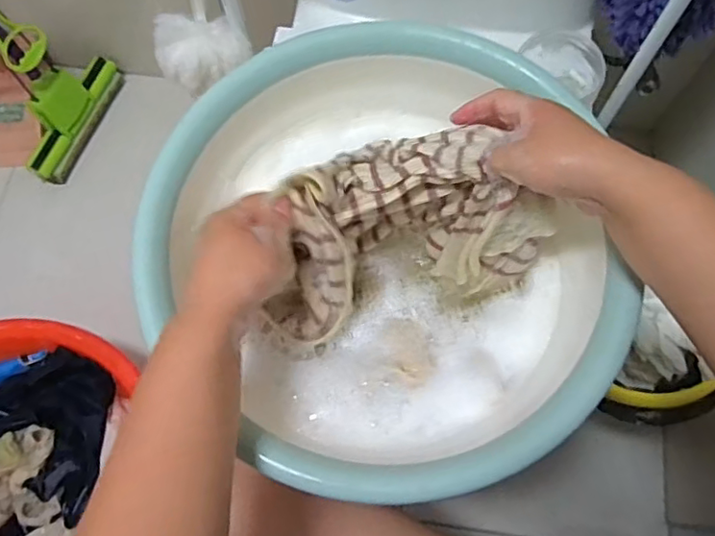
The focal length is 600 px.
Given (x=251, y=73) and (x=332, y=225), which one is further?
(x=251, y=73)

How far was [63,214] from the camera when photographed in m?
1.18

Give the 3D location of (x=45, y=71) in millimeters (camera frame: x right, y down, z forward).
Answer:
(-565, -356, 1080)

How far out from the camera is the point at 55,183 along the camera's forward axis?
1175 millimetres

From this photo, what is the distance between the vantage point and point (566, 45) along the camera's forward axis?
1.917 feet

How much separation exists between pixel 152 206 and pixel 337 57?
20.3cm

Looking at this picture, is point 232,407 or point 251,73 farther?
point 251,73

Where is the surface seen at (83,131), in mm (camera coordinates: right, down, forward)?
(-533, -266, 1157)

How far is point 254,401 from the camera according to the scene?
0.48 metres

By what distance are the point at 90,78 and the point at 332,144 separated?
0.80 meters

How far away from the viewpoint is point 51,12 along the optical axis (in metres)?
1.27

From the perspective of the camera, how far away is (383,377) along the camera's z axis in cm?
49.2

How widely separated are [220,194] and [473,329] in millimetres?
253

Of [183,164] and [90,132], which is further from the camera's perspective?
[90,132]

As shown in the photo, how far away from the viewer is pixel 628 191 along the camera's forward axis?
36.8 cm

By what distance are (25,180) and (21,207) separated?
5.3 cm

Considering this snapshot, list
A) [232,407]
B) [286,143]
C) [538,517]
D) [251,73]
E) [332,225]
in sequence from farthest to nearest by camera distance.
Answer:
[538,517] → [286,143] → [251,73] → [332,225] → [232,407]

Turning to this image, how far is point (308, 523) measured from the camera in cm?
52.6

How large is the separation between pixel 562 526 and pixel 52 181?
1100mm

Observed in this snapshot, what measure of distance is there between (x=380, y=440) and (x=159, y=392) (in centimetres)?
21.1

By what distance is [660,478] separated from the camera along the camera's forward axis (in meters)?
0.94

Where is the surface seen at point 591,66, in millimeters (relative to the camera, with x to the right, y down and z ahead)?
(227, -195, 577)

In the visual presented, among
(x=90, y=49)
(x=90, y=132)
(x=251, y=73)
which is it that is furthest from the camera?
(x=90, y=49)
